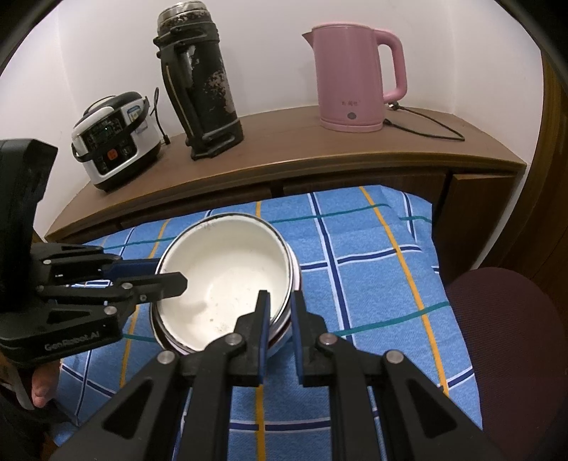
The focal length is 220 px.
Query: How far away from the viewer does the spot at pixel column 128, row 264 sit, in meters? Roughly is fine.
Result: Approximately 0.14 meters
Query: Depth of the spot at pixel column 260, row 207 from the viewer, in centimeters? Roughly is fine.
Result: Approximately 31 centimeters
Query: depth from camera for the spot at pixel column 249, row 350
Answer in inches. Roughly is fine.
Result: Approximately 3 inches
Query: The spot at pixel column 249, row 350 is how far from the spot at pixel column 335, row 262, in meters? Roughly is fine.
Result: Approximately 0.17 meters
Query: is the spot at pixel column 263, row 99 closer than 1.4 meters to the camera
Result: Yes
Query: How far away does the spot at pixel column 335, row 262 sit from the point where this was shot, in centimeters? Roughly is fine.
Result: Approximately 23 centimeters
